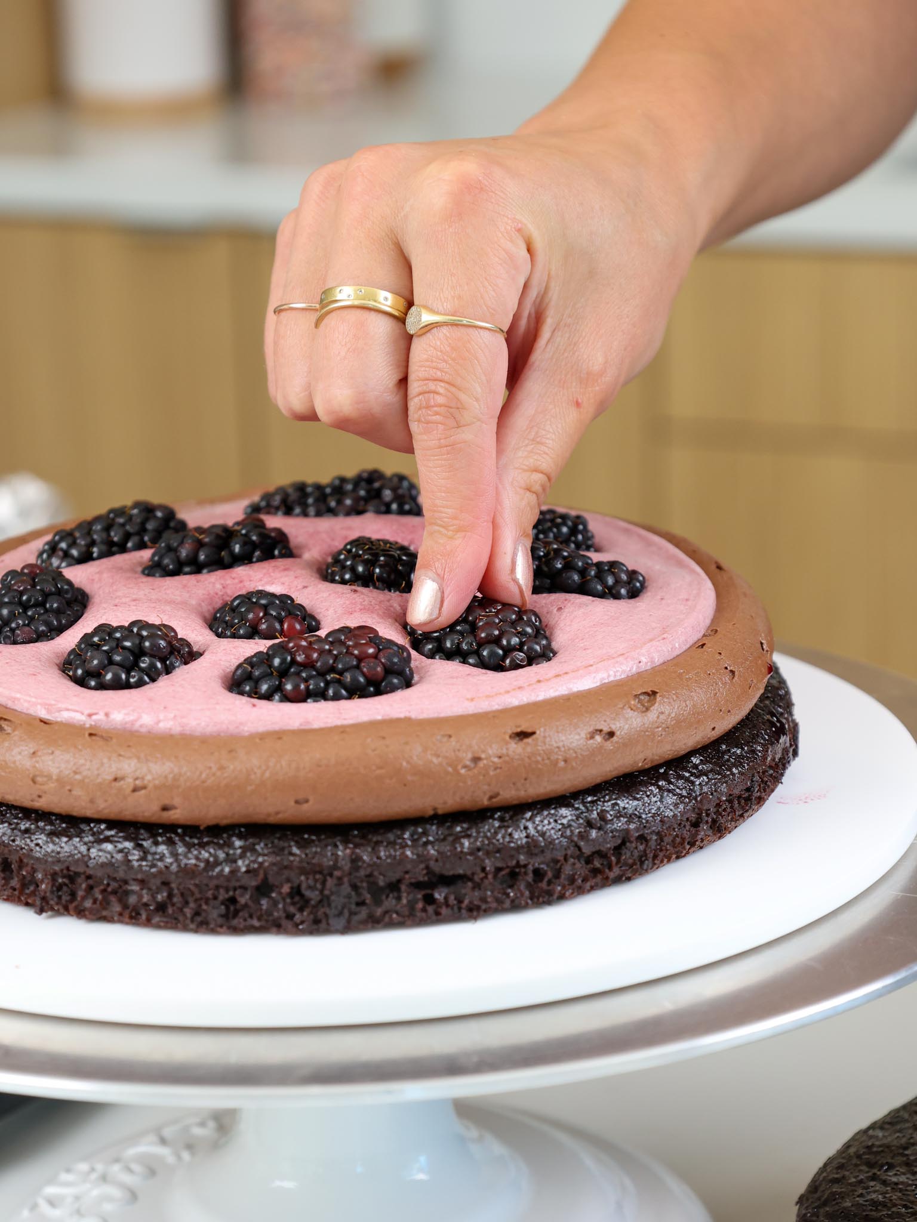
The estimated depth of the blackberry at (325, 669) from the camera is 421 mm.
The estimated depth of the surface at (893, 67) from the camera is 583 mm.
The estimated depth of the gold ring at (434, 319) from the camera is 433 mm.
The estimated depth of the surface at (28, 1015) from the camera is 387 mm.
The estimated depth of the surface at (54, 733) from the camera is 412 mm.
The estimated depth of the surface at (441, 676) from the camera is 430 mm.
